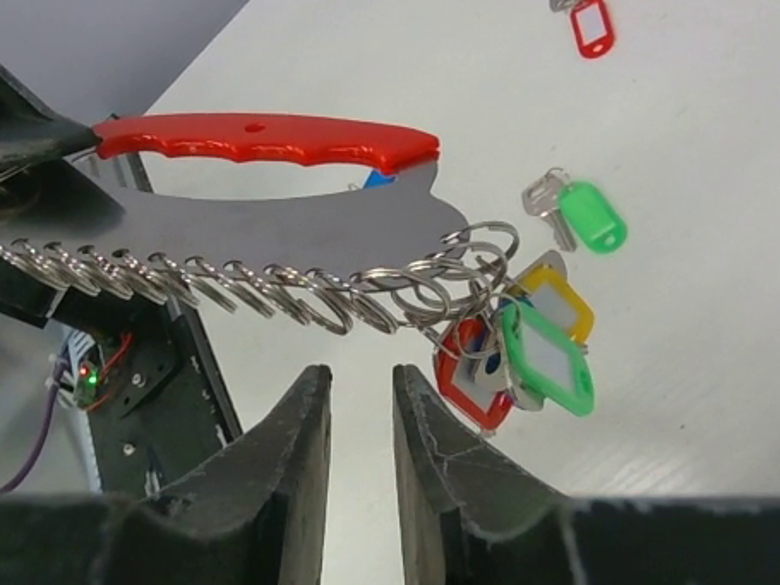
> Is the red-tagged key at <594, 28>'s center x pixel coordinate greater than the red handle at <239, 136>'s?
Yes.
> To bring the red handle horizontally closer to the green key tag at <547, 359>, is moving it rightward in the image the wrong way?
No.
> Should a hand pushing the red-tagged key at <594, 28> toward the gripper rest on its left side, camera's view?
No.
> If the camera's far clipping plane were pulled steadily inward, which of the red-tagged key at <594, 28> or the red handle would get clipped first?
The red-tagged key.
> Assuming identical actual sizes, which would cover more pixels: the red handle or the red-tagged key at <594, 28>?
The red handle.
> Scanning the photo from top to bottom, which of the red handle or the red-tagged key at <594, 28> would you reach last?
The red handle.
